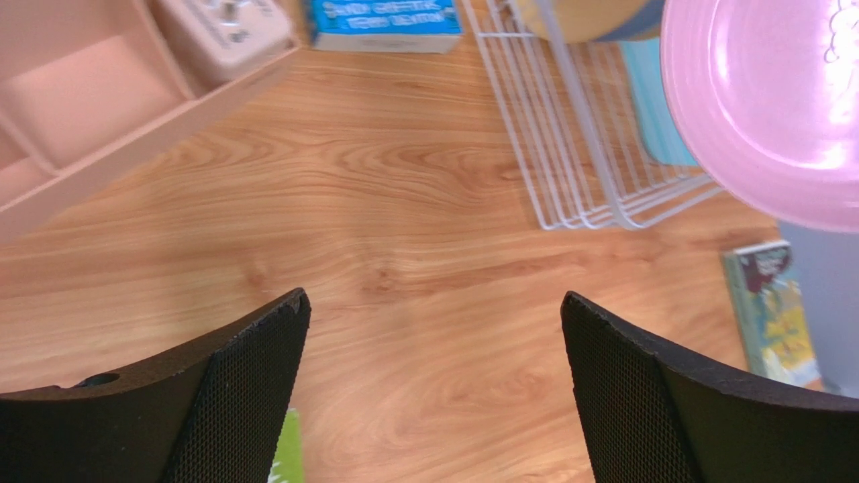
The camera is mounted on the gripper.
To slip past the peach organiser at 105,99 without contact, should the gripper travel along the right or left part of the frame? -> Right.
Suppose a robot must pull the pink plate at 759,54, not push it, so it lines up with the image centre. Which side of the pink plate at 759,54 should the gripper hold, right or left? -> Left.
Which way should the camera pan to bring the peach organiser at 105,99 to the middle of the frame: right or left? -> Left.
